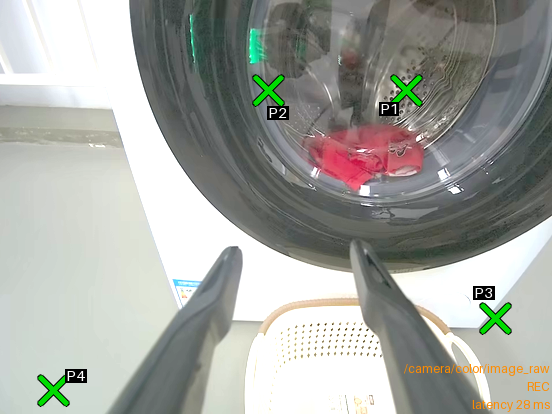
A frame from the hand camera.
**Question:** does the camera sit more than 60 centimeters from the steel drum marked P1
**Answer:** Nope

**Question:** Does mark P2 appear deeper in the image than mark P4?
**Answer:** Nope

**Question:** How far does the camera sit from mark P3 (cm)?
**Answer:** Roughly 53.7 centimeters

